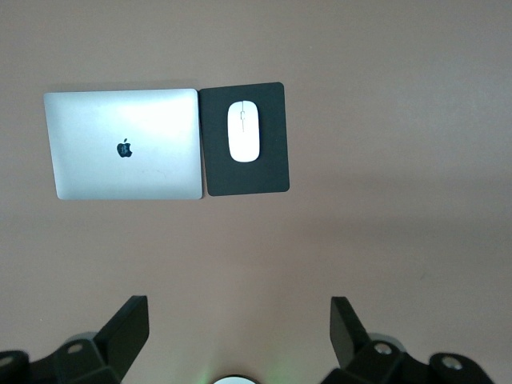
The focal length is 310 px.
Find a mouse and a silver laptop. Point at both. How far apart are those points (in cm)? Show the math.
Mouse: pixel (242, 112), depth ≈ 58.3 cm
Silver laptop: pixel (123, 144), depth ≈ 60.5 cm
Gap in the image plane ≈ 24.1 cm
Depth gap = 60.5 - 58.3 = 2.2 cm
Total distance = √(gap in the image plane² + depth gap²) = √(24.1² + 2.2²) = 24.2 cm
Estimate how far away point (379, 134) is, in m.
0.588
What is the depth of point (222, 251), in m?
0.645
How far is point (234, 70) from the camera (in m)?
0.579
